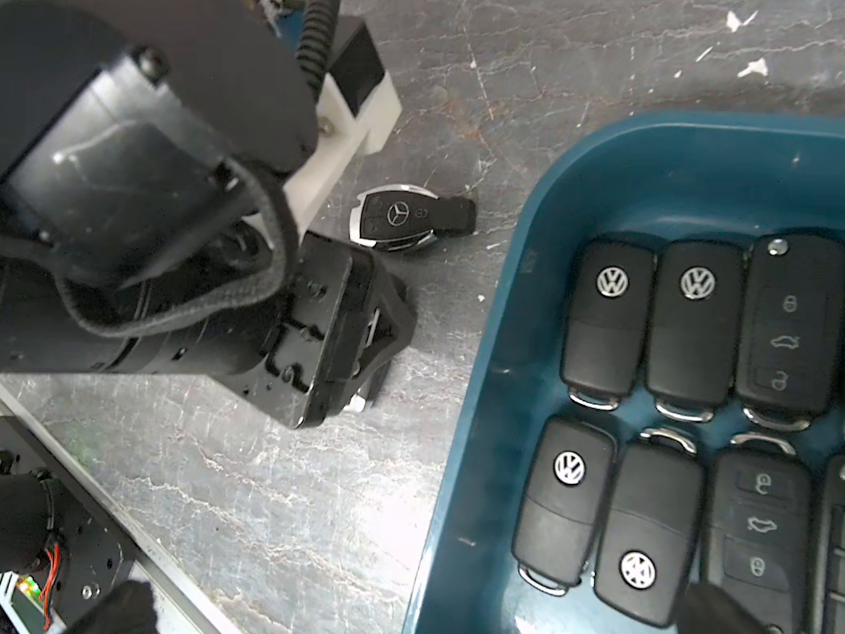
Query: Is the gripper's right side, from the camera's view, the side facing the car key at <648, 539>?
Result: yes
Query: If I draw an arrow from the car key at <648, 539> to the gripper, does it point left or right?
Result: left
